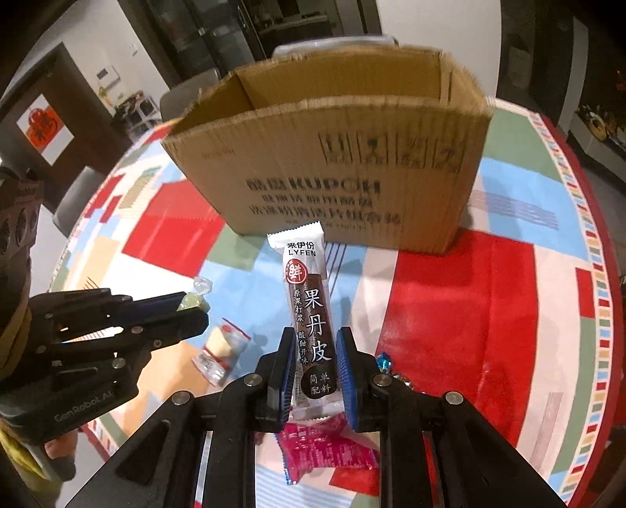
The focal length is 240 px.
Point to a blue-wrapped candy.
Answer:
[384,361]

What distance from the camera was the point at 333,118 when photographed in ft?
0.354

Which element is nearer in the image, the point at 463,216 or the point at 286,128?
the point at 286,128

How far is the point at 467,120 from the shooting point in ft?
0.272

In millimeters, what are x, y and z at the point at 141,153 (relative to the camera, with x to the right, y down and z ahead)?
(-615, -405, 607)

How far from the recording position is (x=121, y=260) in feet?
1.118

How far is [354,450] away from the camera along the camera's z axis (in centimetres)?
14.0

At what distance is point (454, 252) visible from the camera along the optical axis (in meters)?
0.207

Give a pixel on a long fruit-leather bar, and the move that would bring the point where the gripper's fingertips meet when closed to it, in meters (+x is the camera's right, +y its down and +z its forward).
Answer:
[311,312], offset (-0.004, -0.015, -0.009)

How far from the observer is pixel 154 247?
1.057 ft

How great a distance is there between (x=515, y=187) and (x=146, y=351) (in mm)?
392

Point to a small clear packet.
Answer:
(223,347)

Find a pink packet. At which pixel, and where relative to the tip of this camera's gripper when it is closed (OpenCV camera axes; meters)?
(324, 445), offset (0.005, 0.091, 0.011)

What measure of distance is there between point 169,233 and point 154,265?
0.185ft

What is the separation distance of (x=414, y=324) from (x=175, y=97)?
40.81 inches

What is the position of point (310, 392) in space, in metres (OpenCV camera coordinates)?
(-0.003, 0.059, 0.105)

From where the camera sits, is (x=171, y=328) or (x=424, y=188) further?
(x=424, y=188)

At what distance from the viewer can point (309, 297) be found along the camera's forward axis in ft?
0.402

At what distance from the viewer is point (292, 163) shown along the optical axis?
0.147m

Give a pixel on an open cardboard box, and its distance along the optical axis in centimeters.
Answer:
[337, 172], 14.6 centimeters

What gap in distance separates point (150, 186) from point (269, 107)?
37.5cm

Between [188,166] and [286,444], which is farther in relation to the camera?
[188,166]
